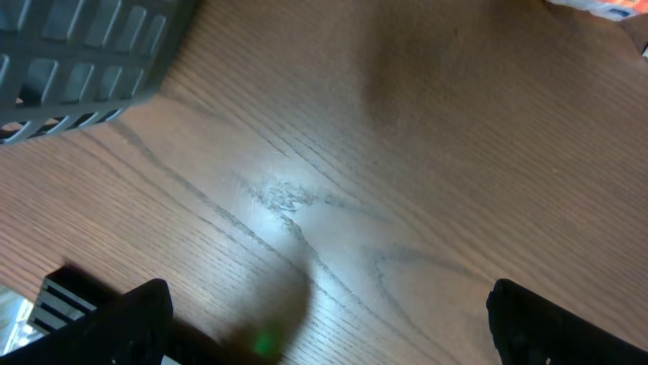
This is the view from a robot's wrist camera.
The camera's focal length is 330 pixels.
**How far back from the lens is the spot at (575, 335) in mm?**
63 mm.

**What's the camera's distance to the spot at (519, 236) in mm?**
253 mm.

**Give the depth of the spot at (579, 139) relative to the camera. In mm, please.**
233 mm.

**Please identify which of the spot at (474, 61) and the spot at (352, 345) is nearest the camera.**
The spot at (474, 61).

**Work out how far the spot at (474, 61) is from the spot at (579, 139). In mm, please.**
94 mm.

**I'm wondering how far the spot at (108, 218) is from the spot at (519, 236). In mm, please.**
347 mm.

